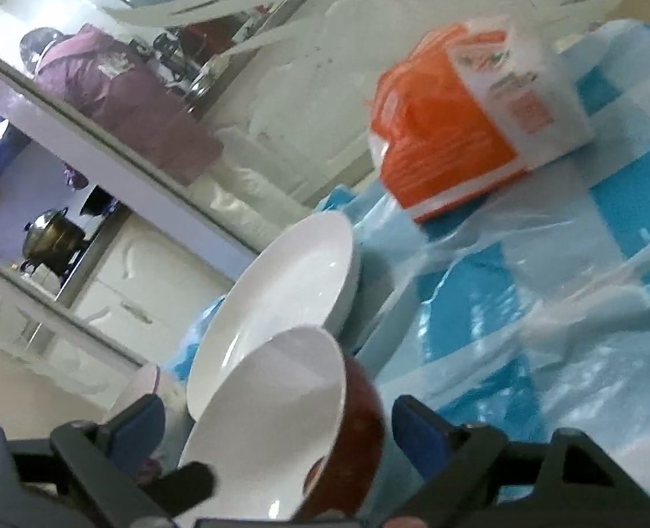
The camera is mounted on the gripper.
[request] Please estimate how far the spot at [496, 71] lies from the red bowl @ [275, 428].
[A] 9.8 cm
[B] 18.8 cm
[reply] B
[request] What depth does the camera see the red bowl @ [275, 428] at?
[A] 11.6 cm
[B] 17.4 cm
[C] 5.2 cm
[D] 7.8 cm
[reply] B
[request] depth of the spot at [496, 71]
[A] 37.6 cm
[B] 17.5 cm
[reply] B
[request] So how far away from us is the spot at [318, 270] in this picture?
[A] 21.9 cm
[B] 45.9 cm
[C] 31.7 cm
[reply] C
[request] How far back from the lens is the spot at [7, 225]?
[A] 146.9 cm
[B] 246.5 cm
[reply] A
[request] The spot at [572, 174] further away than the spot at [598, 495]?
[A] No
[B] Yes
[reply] B
